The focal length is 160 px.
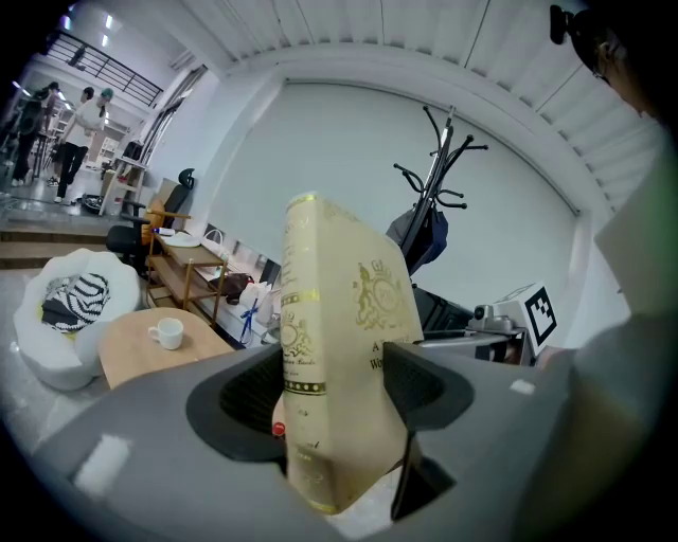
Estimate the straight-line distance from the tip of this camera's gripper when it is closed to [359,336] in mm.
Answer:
23

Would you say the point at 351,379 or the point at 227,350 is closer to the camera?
the point at 351,379

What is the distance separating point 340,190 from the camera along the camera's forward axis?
106.4 cm

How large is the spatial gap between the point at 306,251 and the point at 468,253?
1233 mm

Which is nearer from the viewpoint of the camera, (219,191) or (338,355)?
(338,355)

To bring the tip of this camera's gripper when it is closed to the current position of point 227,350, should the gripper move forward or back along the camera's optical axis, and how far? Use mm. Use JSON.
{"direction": "forward", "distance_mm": 463}

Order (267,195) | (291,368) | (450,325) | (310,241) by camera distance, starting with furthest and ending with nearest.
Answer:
1. (267,195)
2. (450,325)
3. (310,241)
4. (291,368)

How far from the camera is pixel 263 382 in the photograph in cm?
6.3

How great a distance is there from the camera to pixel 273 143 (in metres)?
1.165

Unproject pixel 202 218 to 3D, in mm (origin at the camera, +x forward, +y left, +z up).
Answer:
(1290, 1317, 490)

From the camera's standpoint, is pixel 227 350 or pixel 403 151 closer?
pixel 227 350

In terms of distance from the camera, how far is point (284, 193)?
1149 millimetres

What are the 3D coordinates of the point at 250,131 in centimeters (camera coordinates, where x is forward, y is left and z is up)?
(122.0, 86.0, 139.0)

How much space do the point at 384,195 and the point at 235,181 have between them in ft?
4.337

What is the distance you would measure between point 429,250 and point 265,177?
1.346 meters

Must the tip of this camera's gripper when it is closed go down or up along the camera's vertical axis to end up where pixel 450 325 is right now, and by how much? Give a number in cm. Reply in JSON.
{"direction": "down", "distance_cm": 12.2}

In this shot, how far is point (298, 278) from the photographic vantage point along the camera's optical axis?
8.4 centimetres

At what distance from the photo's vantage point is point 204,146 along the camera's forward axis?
1.099 metres

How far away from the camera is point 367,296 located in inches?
4.08

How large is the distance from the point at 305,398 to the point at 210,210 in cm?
187.9

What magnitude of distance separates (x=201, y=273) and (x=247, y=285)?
1.444 feet

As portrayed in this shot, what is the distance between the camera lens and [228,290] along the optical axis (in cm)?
103.6

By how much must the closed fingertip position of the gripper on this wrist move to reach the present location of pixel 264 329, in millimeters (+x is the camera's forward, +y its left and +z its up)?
(866, 479, -364)

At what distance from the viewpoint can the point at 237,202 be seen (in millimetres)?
1243

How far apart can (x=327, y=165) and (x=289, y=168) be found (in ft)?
1.038

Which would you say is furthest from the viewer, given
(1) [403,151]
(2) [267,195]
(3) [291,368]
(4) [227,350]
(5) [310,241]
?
(2) [267,195]

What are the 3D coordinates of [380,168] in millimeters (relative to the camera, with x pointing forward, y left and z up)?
(1003, -326, 701)
